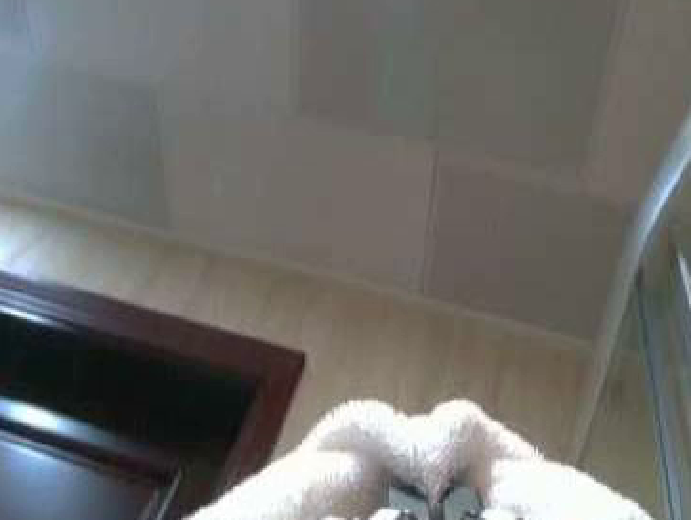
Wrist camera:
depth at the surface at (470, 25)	103 cm.
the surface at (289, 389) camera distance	109 cm.
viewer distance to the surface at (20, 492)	108 cm.
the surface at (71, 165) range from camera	138 cm.
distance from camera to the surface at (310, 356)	117 cm.
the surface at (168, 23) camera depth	118 cm.
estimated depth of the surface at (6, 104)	137 cm.
